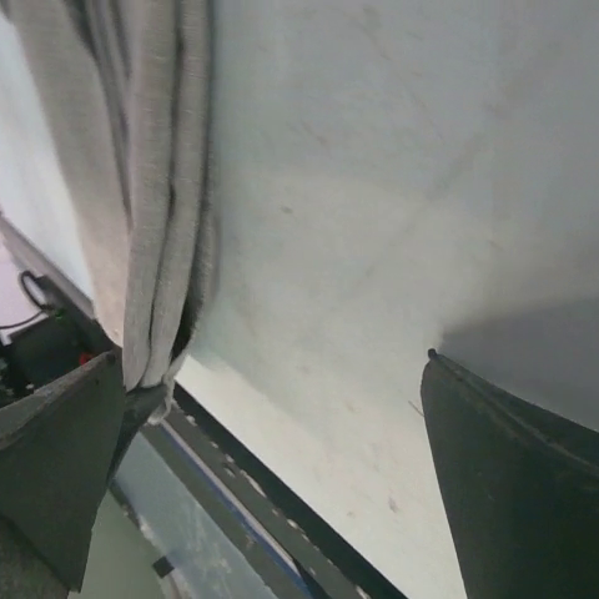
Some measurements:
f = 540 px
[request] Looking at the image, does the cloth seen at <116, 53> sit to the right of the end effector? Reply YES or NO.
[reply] NO.
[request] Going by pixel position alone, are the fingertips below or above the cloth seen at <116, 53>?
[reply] Below.
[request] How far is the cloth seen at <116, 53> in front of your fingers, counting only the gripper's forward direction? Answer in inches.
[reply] Approximately 4.7 in.
